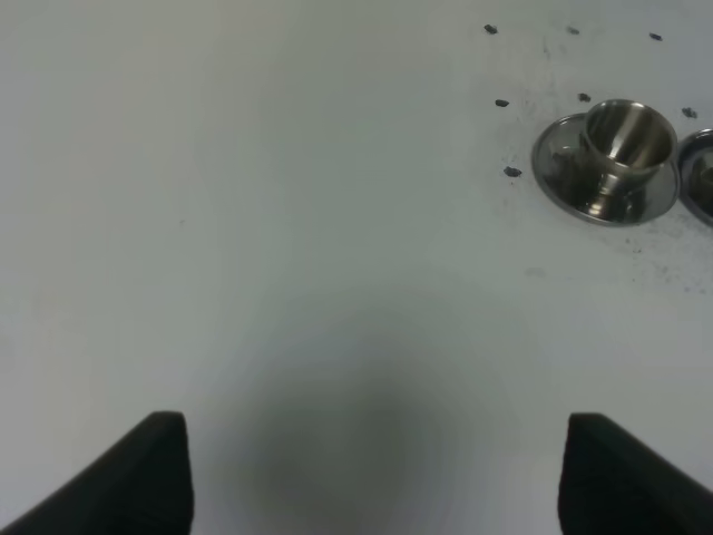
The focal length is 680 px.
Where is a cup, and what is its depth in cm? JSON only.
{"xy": [627, 139], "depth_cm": 42.6}
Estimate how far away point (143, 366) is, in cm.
34.8
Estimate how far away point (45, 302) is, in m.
0.36
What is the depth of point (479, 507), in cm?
32.2
